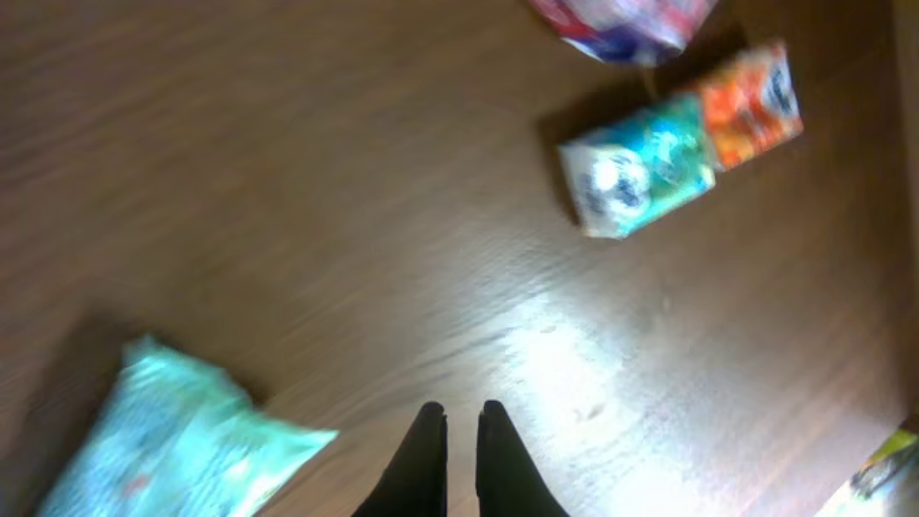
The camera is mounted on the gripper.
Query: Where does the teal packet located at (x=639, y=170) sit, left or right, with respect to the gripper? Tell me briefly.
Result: Looks like right.
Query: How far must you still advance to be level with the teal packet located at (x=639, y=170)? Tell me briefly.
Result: I'd say 17.1 cm.
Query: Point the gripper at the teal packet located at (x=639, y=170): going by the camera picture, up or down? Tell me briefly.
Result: Move up in the image.
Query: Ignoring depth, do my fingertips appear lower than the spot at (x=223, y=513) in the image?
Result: No.
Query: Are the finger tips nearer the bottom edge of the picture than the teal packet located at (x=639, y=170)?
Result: Yes.
